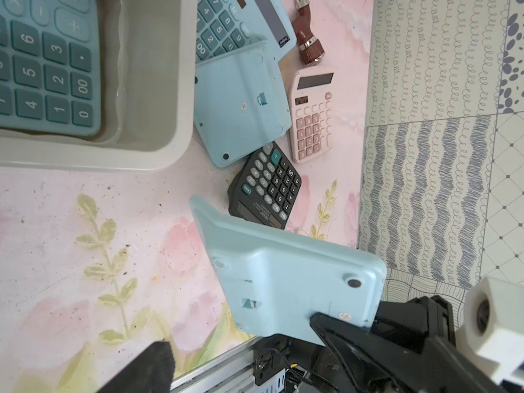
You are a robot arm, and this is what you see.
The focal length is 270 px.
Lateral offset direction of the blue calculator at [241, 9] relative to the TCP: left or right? left
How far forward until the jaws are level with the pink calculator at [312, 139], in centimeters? 42.2
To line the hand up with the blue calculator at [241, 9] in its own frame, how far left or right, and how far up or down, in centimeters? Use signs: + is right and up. -7.3, 14.3
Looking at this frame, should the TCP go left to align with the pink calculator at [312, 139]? No
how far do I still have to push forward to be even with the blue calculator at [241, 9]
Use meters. 0.347
